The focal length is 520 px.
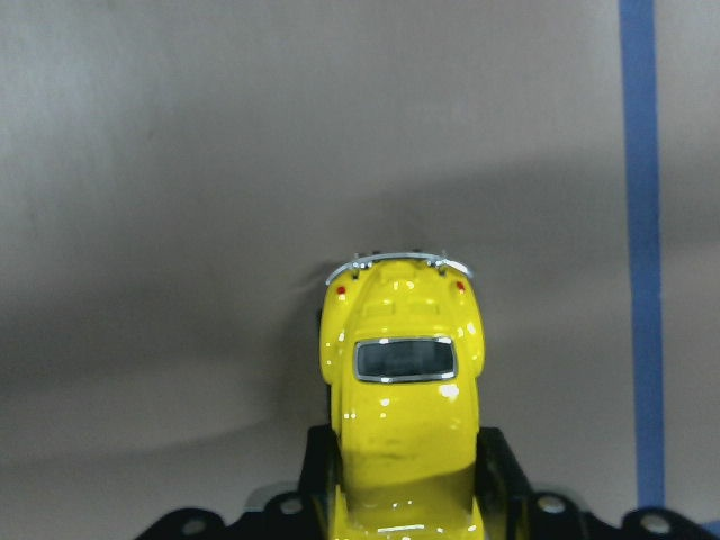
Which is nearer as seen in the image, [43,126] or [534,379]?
[43,126]

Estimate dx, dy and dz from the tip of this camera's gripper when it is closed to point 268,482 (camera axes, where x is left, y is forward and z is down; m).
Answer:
(0.045, 0.017, 0.014)

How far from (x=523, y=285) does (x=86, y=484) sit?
0.159 m

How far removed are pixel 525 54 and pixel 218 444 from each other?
0.503 feet

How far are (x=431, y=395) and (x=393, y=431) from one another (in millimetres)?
13

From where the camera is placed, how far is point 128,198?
0.496ft

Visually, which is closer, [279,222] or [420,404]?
[420,404]

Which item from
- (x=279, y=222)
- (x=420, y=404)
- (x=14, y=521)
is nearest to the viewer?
(x=420, y=404)

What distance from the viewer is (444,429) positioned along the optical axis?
13.3 cm

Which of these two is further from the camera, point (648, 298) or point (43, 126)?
point (648, 298)

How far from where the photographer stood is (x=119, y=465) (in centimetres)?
17.3

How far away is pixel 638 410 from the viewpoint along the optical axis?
0.178m

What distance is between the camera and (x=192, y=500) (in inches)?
7.00

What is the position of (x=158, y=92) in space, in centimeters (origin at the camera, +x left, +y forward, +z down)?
(5.7, 14.4, -5.0)

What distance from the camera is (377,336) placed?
0.451ft

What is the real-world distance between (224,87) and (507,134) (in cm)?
8.2

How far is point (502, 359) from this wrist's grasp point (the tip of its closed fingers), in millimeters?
45

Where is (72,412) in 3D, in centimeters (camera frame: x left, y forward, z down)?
(9.3, 16.8, 4.5)

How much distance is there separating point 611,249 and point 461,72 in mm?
71

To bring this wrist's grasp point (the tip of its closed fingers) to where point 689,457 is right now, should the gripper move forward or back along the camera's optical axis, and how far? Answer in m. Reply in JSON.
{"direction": "forward", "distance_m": 0.023}

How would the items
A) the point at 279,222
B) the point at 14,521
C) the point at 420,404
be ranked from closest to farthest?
1. the point at 420,404
2. the point at 279,222
3. the point at 14,521

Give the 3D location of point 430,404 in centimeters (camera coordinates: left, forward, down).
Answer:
(-1.7, 13.4, 3.4)

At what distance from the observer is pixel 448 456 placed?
13.3 cm

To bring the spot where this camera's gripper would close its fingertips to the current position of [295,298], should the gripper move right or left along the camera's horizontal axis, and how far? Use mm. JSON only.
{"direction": "left", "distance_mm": 33}

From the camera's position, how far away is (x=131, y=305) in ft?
0.523

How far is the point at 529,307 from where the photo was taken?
0.166 meters

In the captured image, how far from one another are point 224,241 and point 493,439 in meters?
0.094
